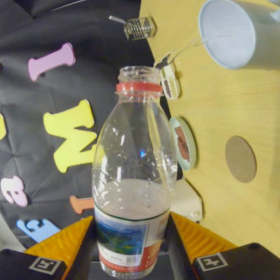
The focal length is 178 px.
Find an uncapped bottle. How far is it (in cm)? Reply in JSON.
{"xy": [133, 171], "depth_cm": 10.5}
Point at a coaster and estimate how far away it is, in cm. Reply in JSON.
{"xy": [240, 158], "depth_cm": 33.0}
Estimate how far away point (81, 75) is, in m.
0.83
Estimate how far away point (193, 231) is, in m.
0.11
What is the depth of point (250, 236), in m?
0.31
